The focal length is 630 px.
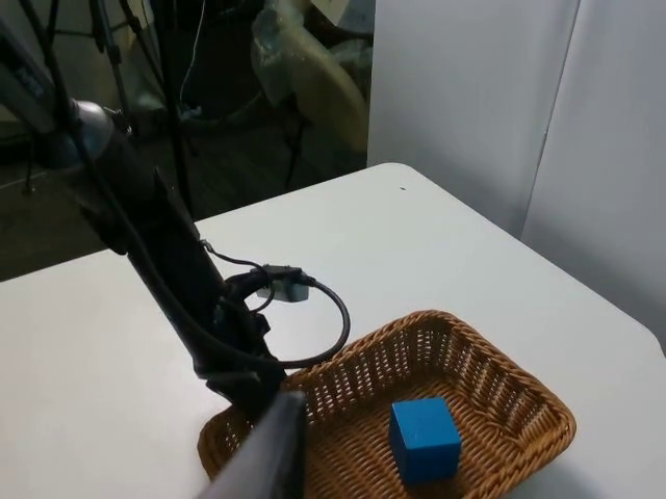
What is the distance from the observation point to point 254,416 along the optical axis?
1.810 ft

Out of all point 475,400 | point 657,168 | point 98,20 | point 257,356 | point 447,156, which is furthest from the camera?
point 98,20

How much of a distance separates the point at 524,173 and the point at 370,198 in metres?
0.227

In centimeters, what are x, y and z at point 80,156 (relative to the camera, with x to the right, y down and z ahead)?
(-15.9, -7.1, 40.6)

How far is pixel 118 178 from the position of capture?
431mm

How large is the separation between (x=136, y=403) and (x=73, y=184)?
0.295 metres

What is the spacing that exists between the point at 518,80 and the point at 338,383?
0.502 metres

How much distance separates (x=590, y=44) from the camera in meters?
0.750

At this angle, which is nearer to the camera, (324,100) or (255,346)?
(255,346)

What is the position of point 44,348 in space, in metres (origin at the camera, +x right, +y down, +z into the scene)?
(-0.313, 0.089, 0.697)

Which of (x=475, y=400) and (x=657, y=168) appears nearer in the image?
(x=475, y=400)

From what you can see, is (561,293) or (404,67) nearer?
(561,293)

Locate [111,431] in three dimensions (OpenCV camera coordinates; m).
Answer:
(-0.211, 0.158, 0.614)

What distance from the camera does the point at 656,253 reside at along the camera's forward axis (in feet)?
2.522

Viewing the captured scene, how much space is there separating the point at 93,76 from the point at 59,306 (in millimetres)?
2000

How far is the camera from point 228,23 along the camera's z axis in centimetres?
284.2

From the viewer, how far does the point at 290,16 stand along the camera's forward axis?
2013 millimetres

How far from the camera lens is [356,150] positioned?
2140 mm

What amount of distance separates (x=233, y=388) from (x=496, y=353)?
0.264 m

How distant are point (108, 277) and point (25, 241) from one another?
1.602m

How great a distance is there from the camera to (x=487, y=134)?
3.106 feet

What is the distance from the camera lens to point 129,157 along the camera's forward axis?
43.4cm

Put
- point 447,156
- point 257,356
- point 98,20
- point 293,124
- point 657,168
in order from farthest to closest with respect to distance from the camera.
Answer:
point 293,124
point 98,20
point 447,156
point 657,168
point 257,356
